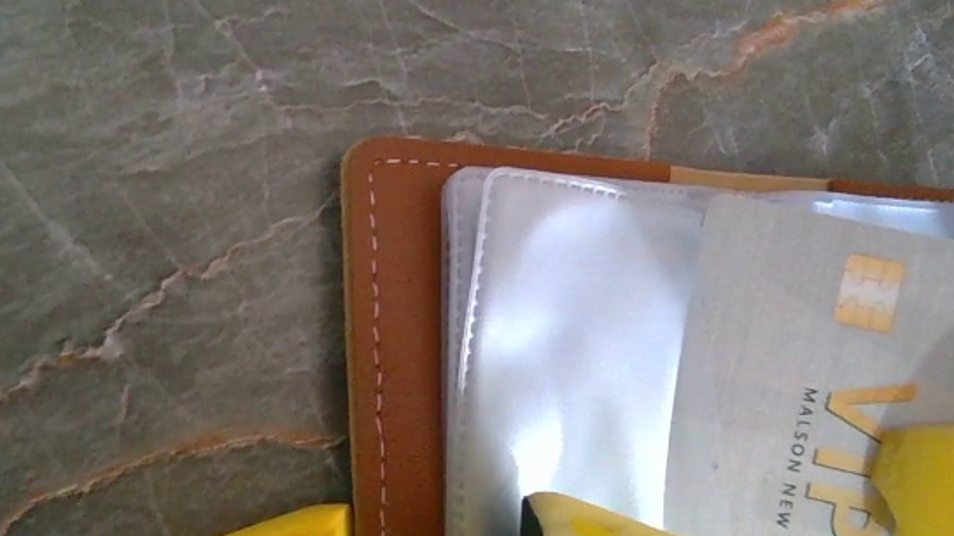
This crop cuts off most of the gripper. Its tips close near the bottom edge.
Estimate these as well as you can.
how much sideways and how much vertical for the gripper to target the card holder near x=387, y=380
Options: left 0.7 centimeters and up 2.0 centimeters | left 0.7 centimeters and down 2.0 centimeters
left 0.7 centimeters and up 2.0 centimeters
Would the gripper still be short of the pale credit card near x=790, y=363 after advancing 1 centimeter in the direction it points?
Options: No | Yes
Yes
Test item: indicate whether the pale credit card near x=790, y=363 is located left or right of the gripper.
Options: left | right
right
